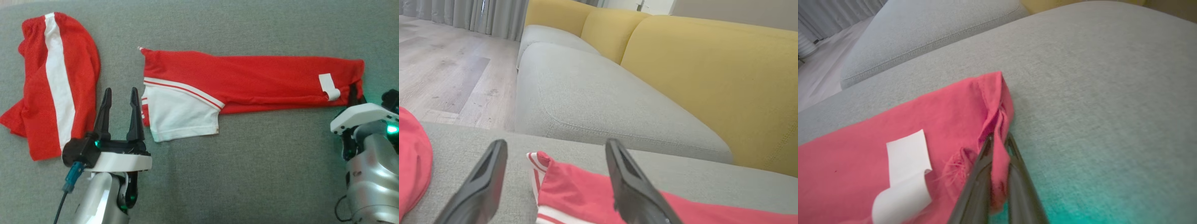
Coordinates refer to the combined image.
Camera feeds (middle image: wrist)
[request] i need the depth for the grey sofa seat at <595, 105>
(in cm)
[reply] around 62.9 cm
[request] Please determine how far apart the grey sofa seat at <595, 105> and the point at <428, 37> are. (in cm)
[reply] around 237.8 cm
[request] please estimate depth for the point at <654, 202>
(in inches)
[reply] around 3.0 in
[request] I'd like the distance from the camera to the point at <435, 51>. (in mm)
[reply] around 1846 mm
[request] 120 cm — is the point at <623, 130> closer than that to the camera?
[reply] yes
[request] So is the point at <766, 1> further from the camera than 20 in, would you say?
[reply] yes
